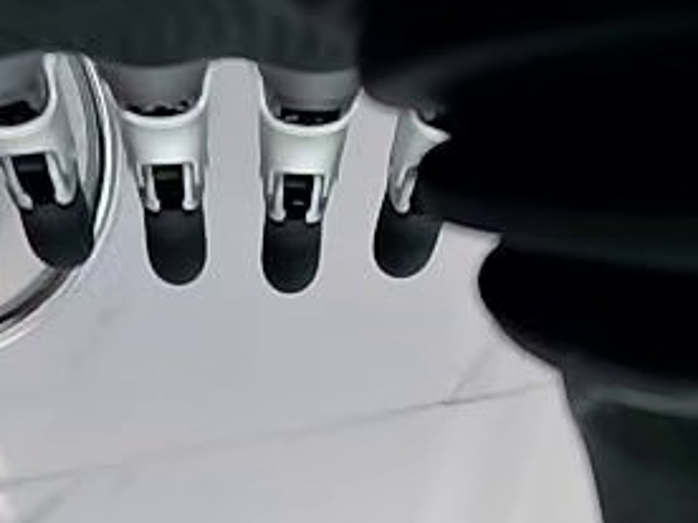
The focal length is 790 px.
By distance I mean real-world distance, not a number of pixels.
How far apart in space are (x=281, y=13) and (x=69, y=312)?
0.48 meters

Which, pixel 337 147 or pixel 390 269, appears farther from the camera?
pixel 390 269

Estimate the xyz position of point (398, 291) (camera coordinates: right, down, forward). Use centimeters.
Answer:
(4.1, 2.6, 67.8)

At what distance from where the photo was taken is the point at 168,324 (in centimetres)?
55.9

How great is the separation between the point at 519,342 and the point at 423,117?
0.02m

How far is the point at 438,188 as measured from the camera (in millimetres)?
70

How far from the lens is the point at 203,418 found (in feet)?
1.96

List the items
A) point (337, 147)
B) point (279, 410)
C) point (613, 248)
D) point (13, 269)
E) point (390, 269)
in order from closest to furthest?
point (613, 248)
point (337, 147)
point (390, 269)
point (13, 269)
point (279, 410)

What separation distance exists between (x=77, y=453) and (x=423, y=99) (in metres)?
0.54

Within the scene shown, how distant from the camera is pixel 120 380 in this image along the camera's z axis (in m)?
0.55

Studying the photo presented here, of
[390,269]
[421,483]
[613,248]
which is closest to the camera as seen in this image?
[613,248]

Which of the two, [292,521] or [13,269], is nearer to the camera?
[13,269]

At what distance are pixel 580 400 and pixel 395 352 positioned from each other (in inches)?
24.93

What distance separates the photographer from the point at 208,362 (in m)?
0.59

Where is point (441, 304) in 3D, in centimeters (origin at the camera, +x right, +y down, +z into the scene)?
(8.1, 3.9, 71.0)

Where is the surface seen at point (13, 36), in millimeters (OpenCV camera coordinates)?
(-34, -23, 85)

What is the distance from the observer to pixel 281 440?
64.9 centimetres

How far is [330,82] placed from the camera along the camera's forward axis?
0.12 meters

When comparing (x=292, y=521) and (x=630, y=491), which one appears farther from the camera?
(x=292, y=521)

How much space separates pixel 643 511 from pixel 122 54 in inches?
2.67

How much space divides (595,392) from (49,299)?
0.40 m

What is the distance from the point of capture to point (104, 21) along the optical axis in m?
0.08

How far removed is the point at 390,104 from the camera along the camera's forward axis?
0.245 ft
